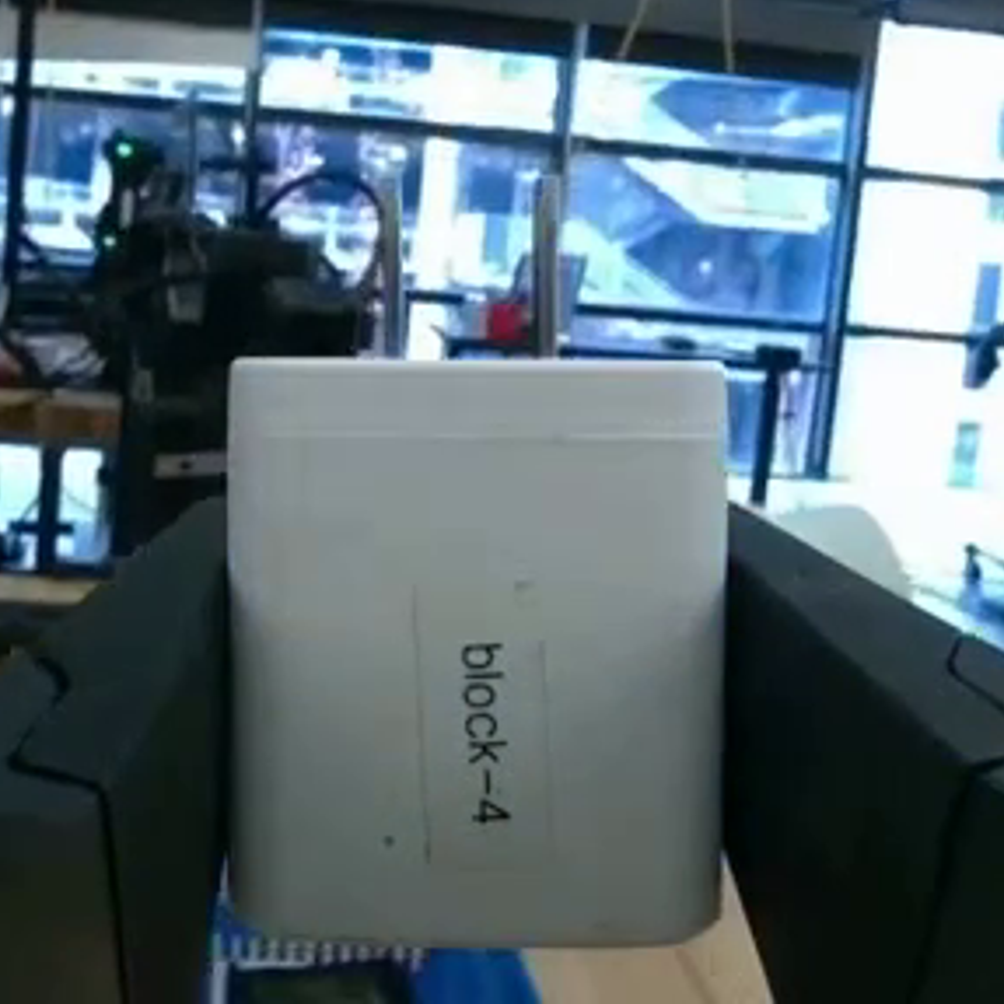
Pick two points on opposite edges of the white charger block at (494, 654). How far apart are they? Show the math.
True span ≈ 3.8 cm
Edges: (232, 654), (722, 654)
Span in pixels = 722 − 232 = 490 px
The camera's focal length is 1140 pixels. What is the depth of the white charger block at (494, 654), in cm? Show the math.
Distance from the camera = focal length × true span / span in pixels = 1140 × 3.8 / 490 = 8.8 cm
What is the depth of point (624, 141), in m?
4.51
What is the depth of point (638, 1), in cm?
447.8
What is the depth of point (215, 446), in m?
0.53
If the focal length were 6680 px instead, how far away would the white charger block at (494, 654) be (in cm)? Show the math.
Distance from the camera = focal length × true span / span in pixels = 6680 × 3.8 / 490 = 51.8 cm
